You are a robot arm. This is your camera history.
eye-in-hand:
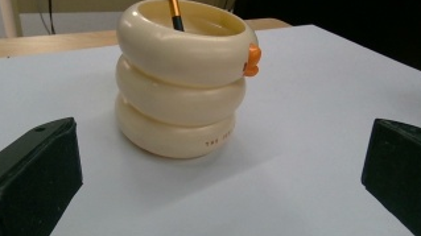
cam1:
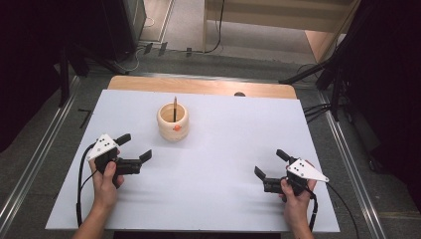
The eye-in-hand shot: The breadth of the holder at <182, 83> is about 9.6 centimetres.
